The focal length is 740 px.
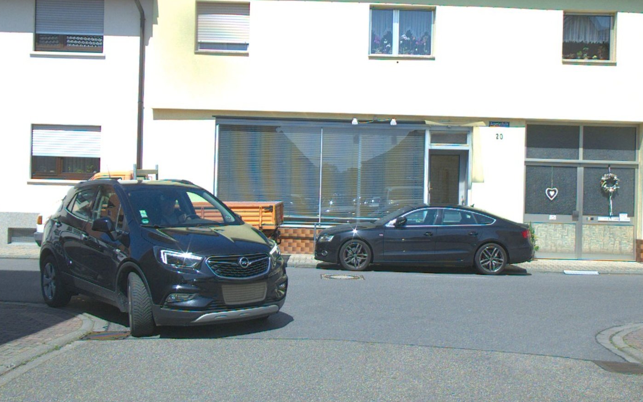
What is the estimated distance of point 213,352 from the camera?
725 centimetres

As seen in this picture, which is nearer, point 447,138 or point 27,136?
point 27,136

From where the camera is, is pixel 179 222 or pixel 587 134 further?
pixel 587 134

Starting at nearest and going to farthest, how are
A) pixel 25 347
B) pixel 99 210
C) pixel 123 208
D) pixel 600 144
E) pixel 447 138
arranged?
pixel 25 347 < pixel 123 208 < pixel 99 210 < pixel 600 144 < pixel 447 138

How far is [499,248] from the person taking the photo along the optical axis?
1526cm

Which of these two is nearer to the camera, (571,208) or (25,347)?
(25,347)

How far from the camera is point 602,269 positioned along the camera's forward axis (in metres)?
16.6

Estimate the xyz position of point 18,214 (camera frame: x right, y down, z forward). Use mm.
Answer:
(-7438, 323, 18271)

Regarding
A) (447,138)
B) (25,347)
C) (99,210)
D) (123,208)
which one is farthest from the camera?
(447,138)

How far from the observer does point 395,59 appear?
706 inches

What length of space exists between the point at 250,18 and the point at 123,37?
3.15m

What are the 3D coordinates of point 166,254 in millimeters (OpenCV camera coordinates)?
(-1605, 526, 7710)

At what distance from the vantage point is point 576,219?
18342 mm

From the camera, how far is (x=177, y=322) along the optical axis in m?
7.75

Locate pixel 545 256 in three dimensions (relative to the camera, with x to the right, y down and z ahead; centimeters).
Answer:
(557, 131, 1837)

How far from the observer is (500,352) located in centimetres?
753

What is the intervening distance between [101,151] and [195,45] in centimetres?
342

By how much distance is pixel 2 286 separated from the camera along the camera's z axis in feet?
38.5

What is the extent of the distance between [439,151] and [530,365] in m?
12.1

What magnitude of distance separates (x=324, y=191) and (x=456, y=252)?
7.60 metres

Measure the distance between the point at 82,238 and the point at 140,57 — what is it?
32.9ft

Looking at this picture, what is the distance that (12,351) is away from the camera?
23.1 ft

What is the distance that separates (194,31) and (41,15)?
152 inches
